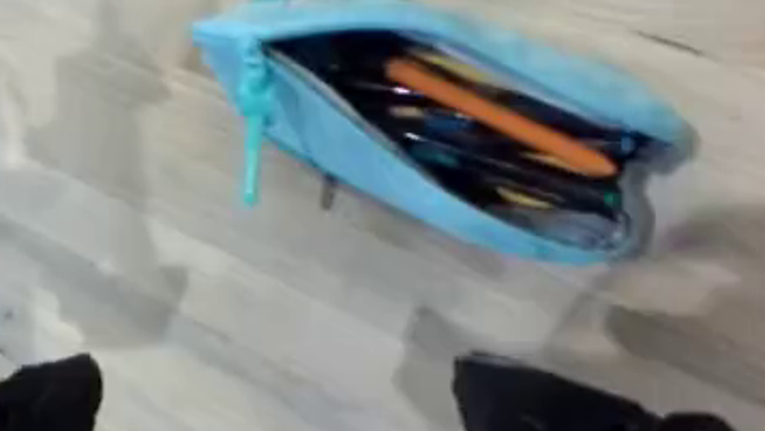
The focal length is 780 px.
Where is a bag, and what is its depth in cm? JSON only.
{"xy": [433, 185], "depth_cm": 31.7}
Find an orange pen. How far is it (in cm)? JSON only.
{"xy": [528, 129], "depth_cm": 34.5}
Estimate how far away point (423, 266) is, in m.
0.418
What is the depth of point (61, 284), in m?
0.527
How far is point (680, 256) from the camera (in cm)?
36.4
